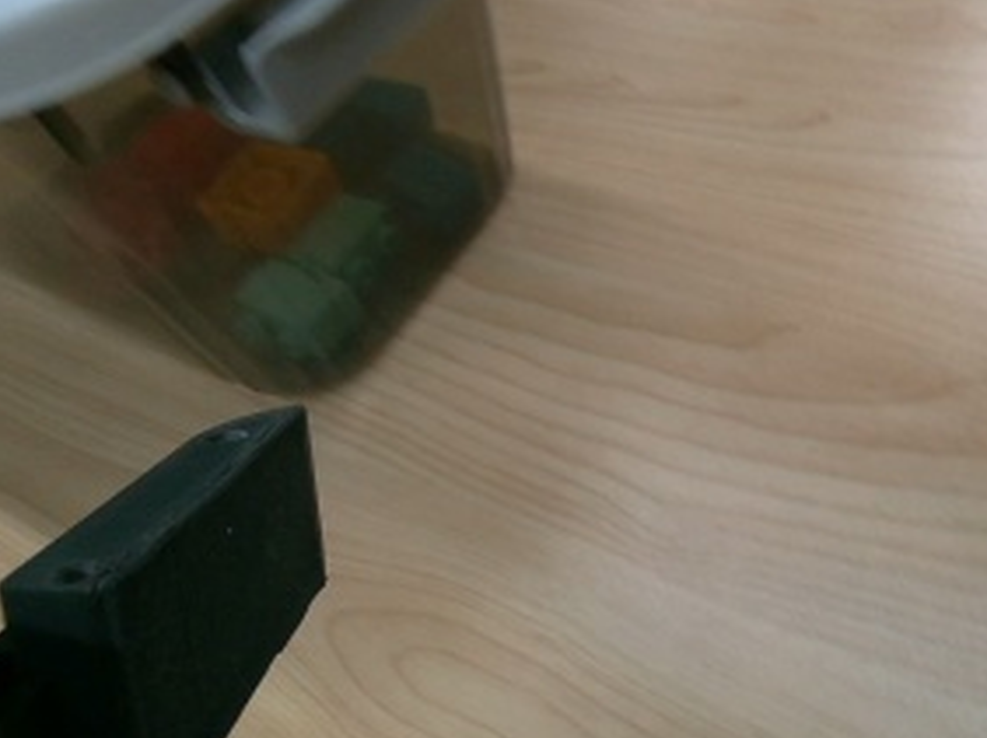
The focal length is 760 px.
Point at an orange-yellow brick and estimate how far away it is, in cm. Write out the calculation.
Position in the image: (278, 187)
Endpoints: (224, 238), (306, 152)
Size in pixels = sqrt((306 - 224)**2 + (238 - 152)**2) = 119 px
Real size ~ 3.0 cm
Depth = focal length * real size / size in pixels = 760 * 3.0 / 119 = 19.2 cm
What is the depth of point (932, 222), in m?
0.24
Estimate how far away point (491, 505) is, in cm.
20.8
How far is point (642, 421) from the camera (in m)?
0.22
